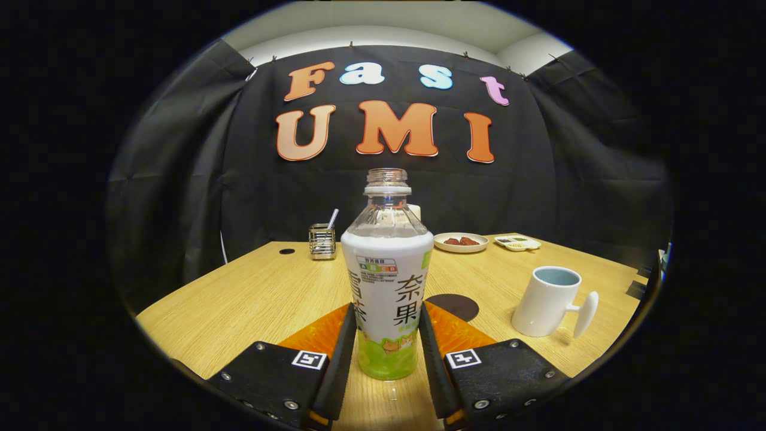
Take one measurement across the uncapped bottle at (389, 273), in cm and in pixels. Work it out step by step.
Actual size ≈ 4.5 cm
Edges: (350, 279), (428, 268)
Apparent size = √((428 - 350)² + (279 - 268)²) = 79 px
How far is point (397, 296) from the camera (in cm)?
10.3
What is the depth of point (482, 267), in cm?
40.3
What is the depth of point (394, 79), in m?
0.676
